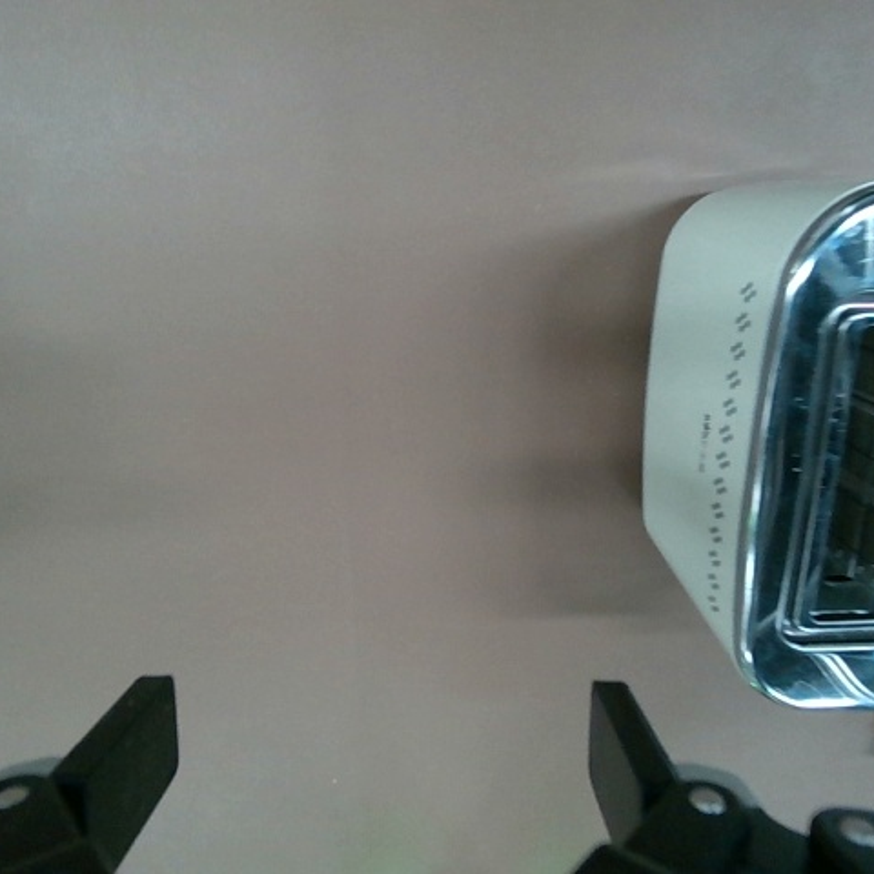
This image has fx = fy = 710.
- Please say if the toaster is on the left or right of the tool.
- Right
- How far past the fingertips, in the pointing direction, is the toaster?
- 13.9 centimeters
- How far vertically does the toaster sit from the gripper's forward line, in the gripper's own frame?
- Up: 3.9 centimeters
